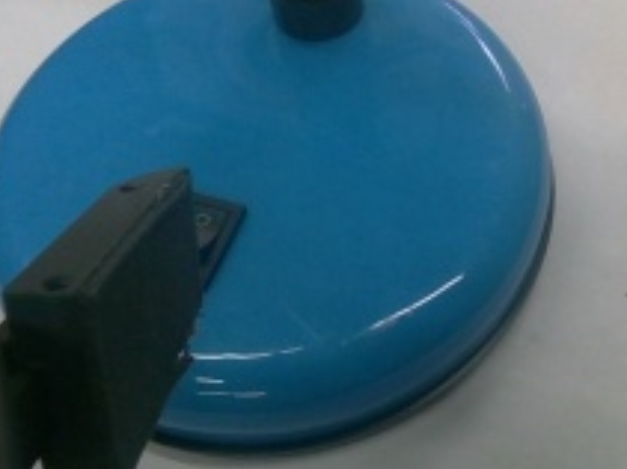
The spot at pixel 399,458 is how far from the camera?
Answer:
13.6 centimetres
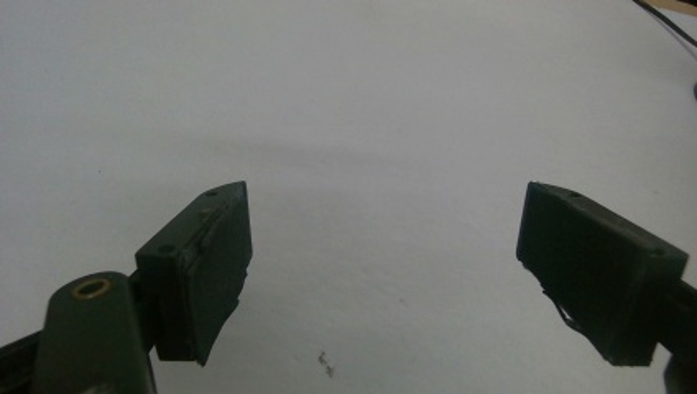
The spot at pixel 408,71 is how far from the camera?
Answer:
22.0 centimetres
